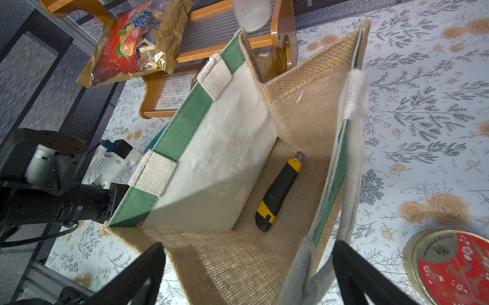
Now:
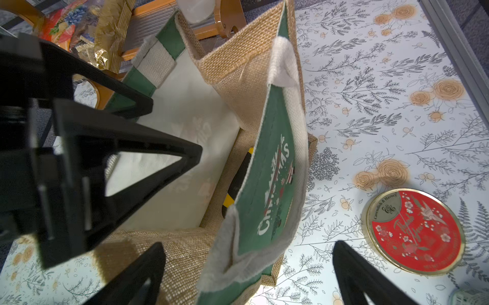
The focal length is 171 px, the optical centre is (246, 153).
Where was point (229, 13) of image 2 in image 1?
[283, 23]
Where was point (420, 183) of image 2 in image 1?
[482, 226]
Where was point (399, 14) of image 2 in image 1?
[476, 28]
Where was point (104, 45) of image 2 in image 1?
[163, 48]
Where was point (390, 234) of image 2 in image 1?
[441, 278]
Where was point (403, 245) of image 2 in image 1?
[456, 294]
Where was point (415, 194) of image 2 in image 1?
[477, 240]
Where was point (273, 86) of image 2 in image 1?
[347, 121]
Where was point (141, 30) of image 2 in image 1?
[195, 34]
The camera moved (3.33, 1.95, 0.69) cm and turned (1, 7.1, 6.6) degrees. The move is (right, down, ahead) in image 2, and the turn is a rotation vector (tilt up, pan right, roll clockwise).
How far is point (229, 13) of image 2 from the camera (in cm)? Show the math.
Same point in image 1: (283, 23)
Lens distortion: small, but non-square pixels can throw off triangulation
Estimated depth ≈ 30.7 cm
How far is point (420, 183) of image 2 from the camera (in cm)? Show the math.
Same point in image 1: (482, 226)
Lens distortion: small
Corrected for the turn = (482, 226) rotated by (-1, -7.1, -6.6) degrees = (436, 196)
Shift in x = 436 - 420 = 16 px
Pixels from centre = 436 - 246 = 190 px
Depth = (focal length * move right - pixels from centre * move ahead) / shift = (171 * 3.33 - 190 * 0.69) / 16 = (569.43 - 131.1) / 16 = 438.33 / 16 = 27.4 cm
